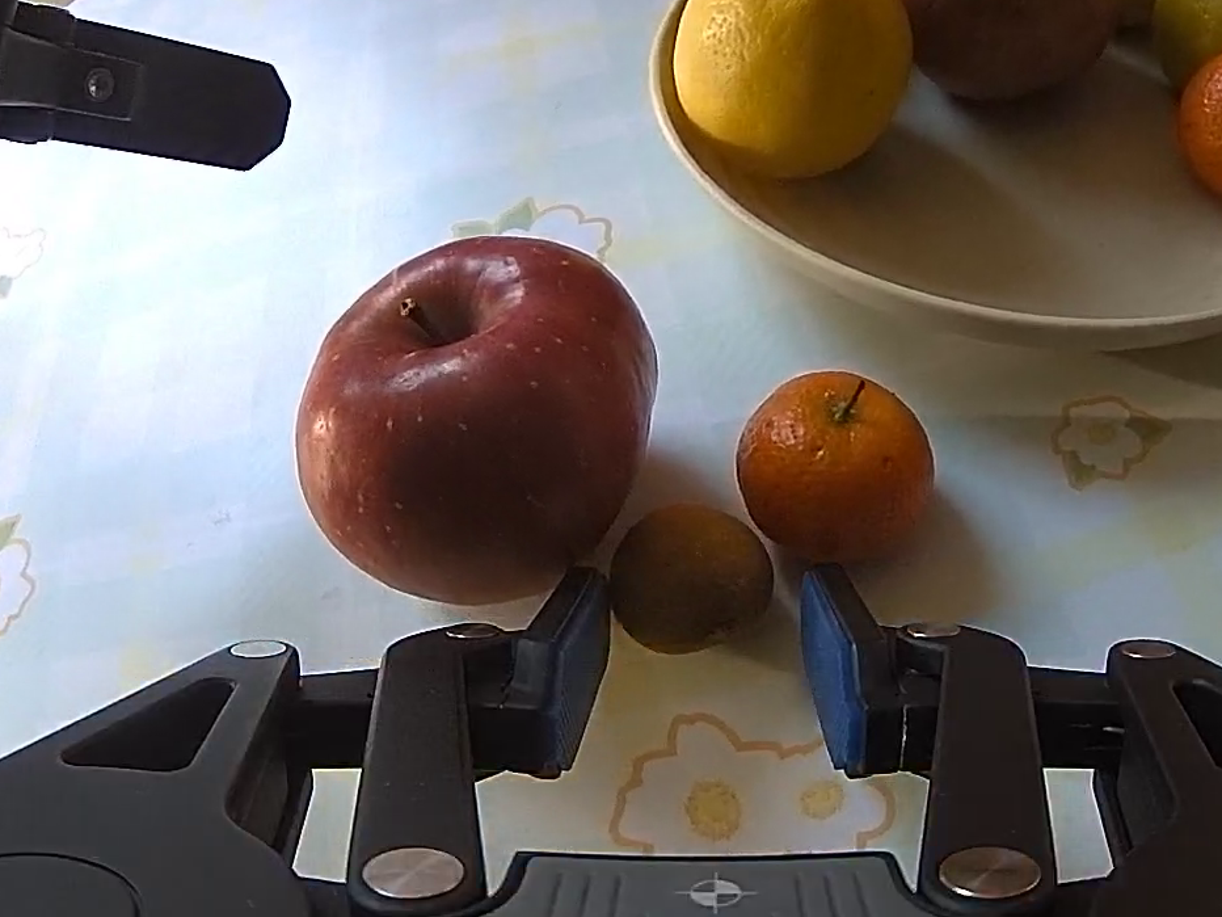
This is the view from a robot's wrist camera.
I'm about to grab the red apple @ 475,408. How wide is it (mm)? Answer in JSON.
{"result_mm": 58}

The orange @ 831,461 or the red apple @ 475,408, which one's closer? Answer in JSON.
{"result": "red apple"}

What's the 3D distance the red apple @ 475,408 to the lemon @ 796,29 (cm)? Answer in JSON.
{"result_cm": 10.8}

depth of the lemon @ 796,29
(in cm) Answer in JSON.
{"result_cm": 19.7}

